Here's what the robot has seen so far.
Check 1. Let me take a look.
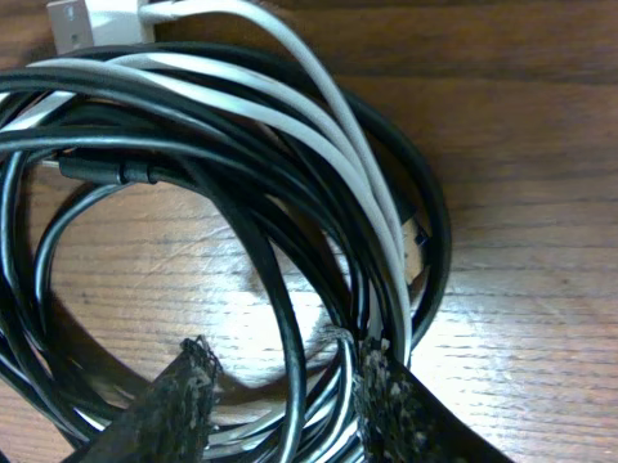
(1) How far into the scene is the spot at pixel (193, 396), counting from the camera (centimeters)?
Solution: 7.1
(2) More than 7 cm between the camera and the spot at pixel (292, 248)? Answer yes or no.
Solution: Yes
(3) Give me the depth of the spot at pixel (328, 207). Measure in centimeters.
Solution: 9.3
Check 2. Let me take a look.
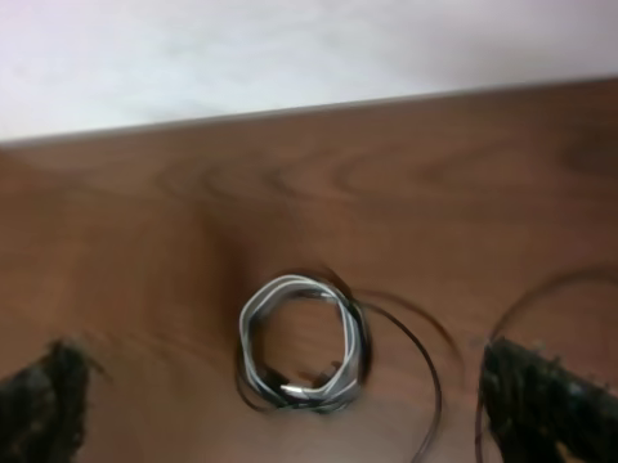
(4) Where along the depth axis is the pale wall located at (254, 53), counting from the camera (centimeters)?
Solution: 47.9
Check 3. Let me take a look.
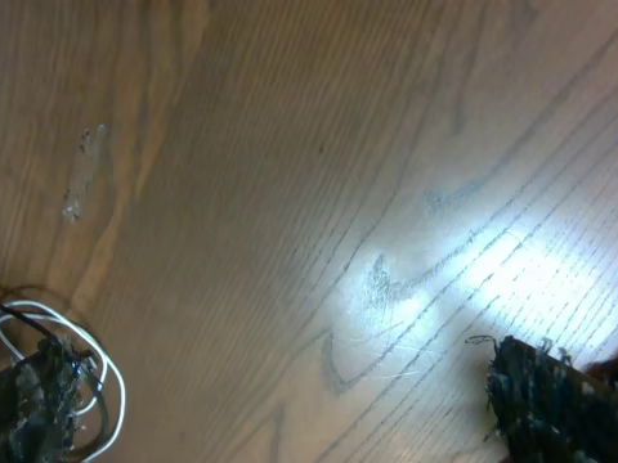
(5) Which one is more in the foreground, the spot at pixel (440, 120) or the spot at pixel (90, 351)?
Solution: spot at pixel (440, 120)
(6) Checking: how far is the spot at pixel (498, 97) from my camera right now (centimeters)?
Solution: 27.5
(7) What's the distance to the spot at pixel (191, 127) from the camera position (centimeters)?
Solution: 28.6
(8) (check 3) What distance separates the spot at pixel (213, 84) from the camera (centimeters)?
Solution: 27.6
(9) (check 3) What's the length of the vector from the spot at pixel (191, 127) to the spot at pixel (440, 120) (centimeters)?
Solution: 16.9
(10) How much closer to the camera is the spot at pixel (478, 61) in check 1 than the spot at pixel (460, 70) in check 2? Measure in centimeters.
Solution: 37.1
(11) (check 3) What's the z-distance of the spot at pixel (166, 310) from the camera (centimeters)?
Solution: 33.5
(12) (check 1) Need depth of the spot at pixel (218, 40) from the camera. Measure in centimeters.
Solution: 9.8
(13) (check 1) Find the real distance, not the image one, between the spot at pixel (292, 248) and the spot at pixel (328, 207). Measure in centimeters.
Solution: 1.4
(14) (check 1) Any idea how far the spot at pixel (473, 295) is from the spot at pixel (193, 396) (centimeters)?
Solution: 7.2
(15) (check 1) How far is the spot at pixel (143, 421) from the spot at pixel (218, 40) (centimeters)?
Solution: 8.3
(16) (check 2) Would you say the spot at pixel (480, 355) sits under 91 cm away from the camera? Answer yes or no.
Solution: Yes
